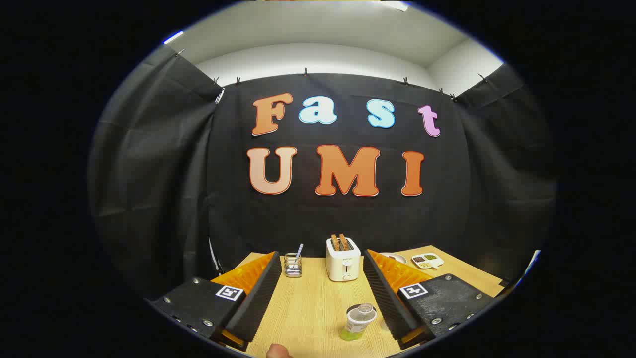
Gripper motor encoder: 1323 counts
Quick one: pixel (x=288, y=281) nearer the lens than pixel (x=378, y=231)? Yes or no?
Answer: yes
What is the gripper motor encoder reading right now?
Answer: 1323 counts
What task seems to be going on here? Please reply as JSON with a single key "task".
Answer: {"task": "tabletop manipulation with a gripper, possibly preparing breakfast"}
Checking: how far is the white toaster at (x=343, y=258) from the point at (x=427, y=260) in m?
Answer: ~0.47 m
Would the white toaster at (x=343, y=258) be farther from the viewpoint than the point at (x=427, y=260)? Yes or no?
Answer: no
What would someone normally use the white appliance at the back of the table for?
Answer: Toasting bread
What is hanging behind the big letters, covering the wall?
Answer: A black curtain
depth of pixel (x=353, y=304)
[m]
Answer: ~0.38 m
